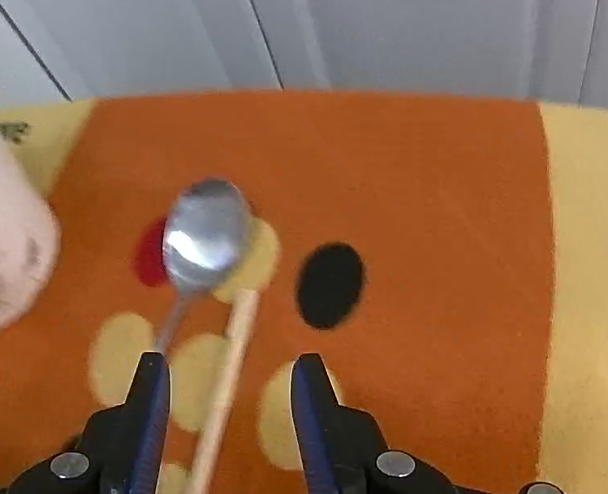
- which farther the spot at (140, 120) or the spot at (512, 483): The spot at (140, 120).
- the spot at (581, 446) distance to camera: 14.7 cm.
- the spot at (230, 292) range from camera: 20.7 cm.
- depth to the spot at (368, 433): 9.4 cm.
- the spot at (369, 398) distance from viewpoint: 17.3 cm.
